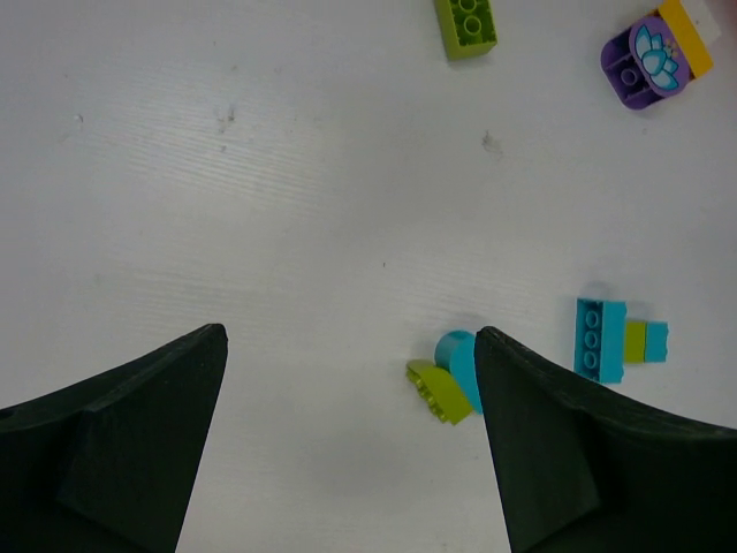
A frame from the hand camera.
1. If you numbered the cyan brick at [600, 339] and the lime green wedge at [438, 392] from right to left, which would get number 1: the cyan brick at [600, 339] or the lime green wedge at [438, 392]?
The cyan brick.
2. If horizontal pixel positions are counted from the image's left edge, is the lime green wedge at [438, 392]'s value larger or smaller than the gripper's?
Larger.
